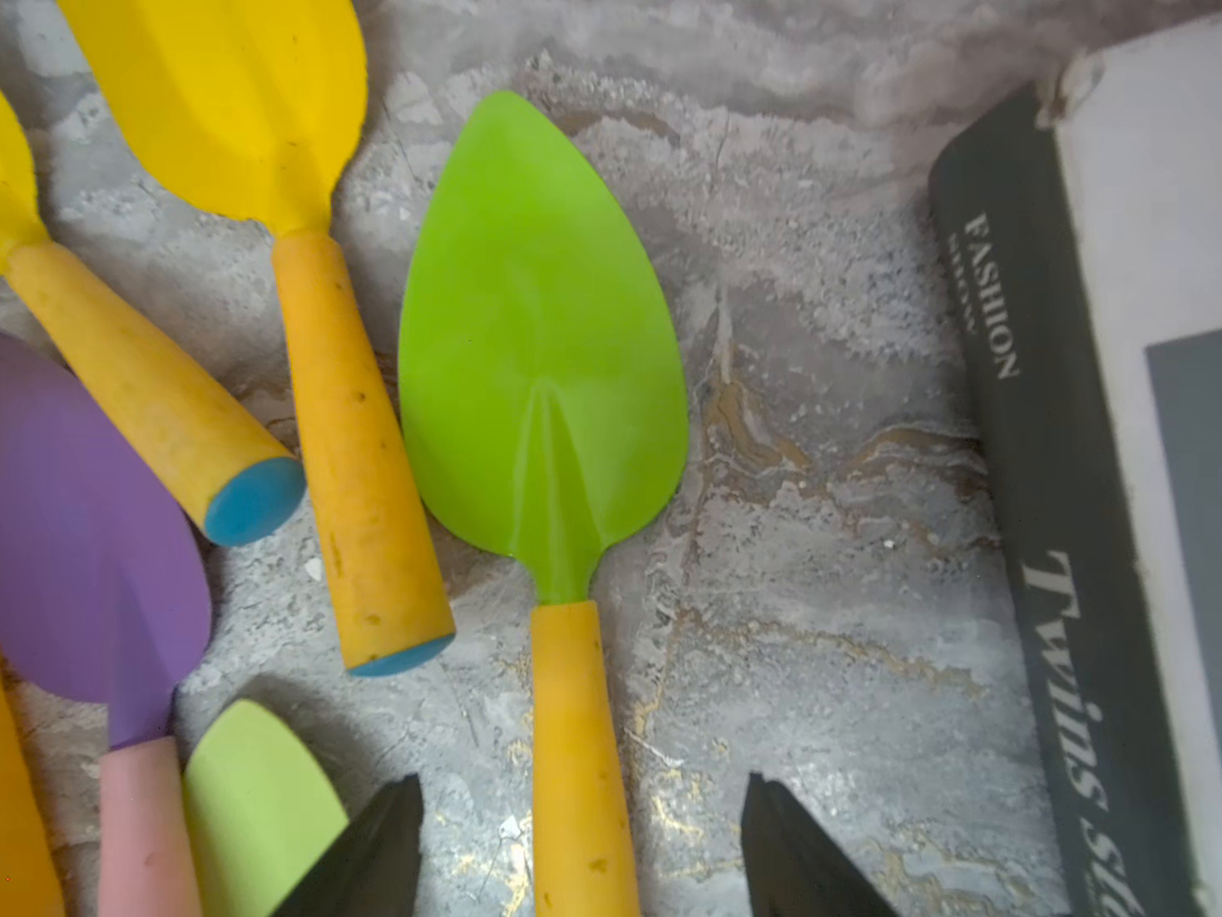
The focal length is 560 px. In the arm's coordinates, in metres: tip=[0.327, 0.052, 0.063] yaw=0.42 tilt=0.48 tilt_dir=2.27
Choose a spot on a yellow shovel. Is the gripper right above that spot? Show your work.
Yellow shovel: at (348, 484)
Where the gripper would land: (614, 715)
Offset right in the image ≈ -0.061 m
Offset up in the image ≈ 0.052 m
Image right, in the arm's axes = (cos(yaw), sin(yaw)) = (cos(0.42), sin(0.42)) = (0.913, 0.408)
Image up, in the arm's axes = (-sin(yaw), cos(yaw)) = (-0.408, 0.913)
Move = offset right * image right + offset up * image up = -0.061 * (0.913, 0.408) + 0.052 * (-0.408, 0.913) = (-0.077, 0.023) m
Goal = tip + move = (0.327, 0.052) + (-0.077, 0.023) = (0.250, 0.075) m
Distance to move = sqrt((-0.077)^2 + 0.023^2) = 0.080 m
Lined up (within 0.02 m)? 0.080 >= 0.02, so no
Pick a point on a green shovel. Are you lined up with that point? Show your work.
Green shovel: at (541, 346)
Where the gripper would land: (614, 715)
Offset right in the image ≈ -0.018 m
Offset up in the image ≈ 0.084 m
Image right, in the arm's axes = (cos(yaw), sin(yaw)) = (cos(0.42), sin(0.42)) = (0.913, 0.408)
Image up, in the arm's axes = (-sin(yaw), cos(yaw)) = (-0.408, 0.913)
Move = offset right * image right + offset up * image up = -0.018 * (0.913, 0.408) + 0.084 * (-0.408, 0.913) = (-0.051, 0.069) m
Goal = tip + move = (0.327, 0.052) + (-0.051, 0.069) = (0.276, 0.121) m
Distance to move = sqrt((-0.051)^2 + 0.069^2) = 0.086 m
Lined up (within 0.02 m)? 0.086 >= 0.02, so no
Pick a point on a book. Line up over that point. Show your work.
Book: at (1030, 362)
Where the gripper would land: (614, 715)
Offset right in the image ≈ 0.080 m
Offset up in the image ≈ 0.075 m
Image right, in the arm's axes = (cos(yaw), sin(yaw)) = (cos(0.42), sin(0.42)) = (0.913, 0.408)
Image up, in the arm's axes = (-sin(yaw), cos(yaw)) = (-0.408, 0.913)
Move = offset right * image right + offset up * image up = 0.080 * (0.913, 0.408) + 0.075 * (-0.408, 0.913) = (0.042, 0.101) m
Goal = tip + move = (0.327, 0.052) + (0.042, 0.101) = (0.369, 0.153) m
Distance to move = sqrt(0.042^2 + 0.101^2) = 0.109 m
Lined up already (within 0.02 m)? 0.109 >= 0.02, so no
